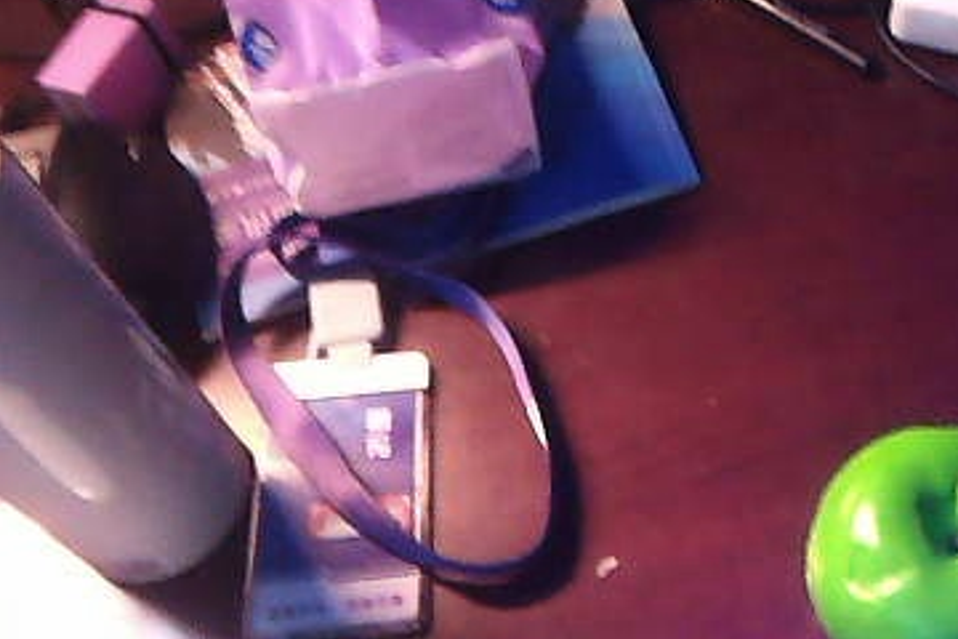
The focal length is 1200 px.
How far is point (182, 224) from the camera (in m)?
0.483
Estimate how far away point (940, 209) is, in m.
0.485
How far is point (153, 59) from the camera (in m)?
0.534
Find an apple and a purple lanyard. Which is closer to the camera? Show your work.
Apple: at (946, 552), depth ≈ 33.6 cm
Purple lanyard: at (296, 238), depth ≈ 48.0 cm
Compare the depths: 33.6 < 48.0
Closer to the camera: apple
